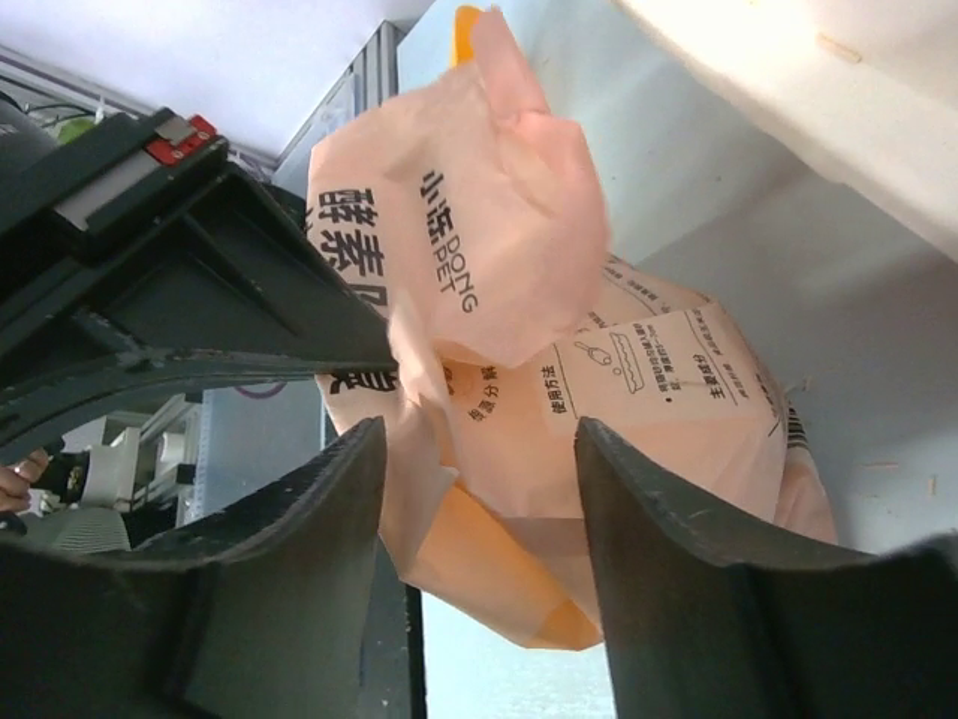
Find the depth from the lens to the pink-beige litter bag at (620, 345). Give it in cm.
20.5 cm
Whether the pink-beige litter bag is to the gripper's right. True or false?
true
